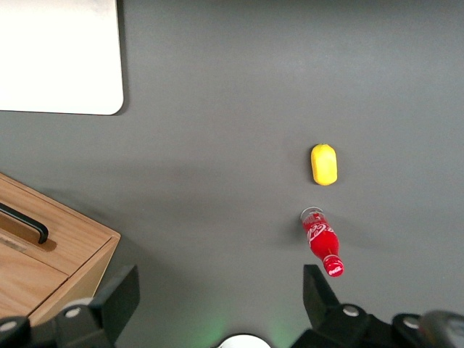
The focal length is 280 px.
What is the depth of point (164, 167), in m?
0.589
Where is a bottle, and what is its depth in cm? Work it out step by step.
Position in the image: (322, 241)
Opposite edges: (311, 249), (335, 235)
Span in pixels = √((335 - 311)² + (249 - 235)²) = 28 px
Real span ≈ 5.0 cm
Distance from the camera = focal length × real span / span in pixels = 280 × 5.0 / 28 = 50.0 cm
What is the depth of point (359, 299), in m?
0.655
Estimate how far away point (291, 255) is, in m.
0.632
